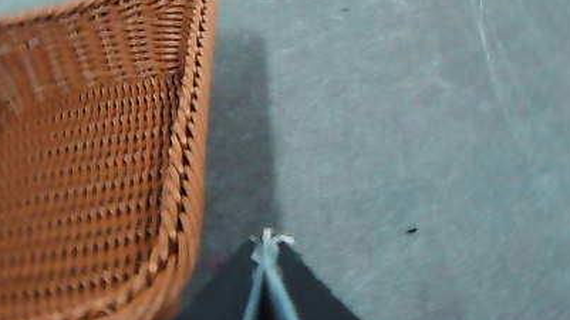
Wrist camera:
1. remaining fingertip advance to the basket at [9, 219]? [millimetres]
Around 194 millimetres.
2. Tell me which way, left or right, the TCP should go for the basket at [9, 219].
Left.
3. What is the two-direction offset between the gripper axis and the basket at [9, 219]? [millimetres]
Left by 143 millimetres, down by 101 millimetres.
